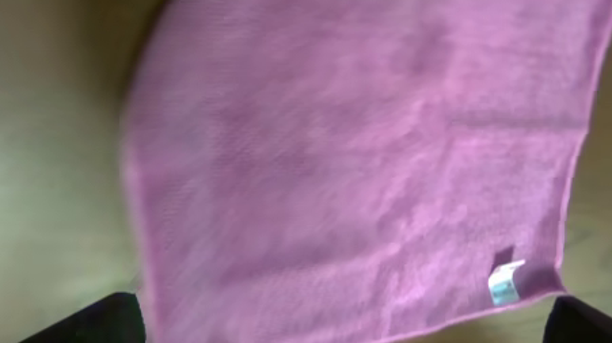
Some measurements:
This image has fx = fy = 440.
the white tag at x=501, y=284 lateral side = Right
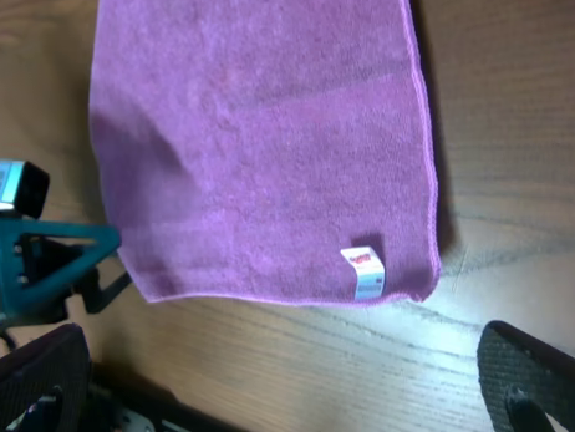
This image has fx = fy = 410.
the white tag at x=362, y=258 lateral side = Right
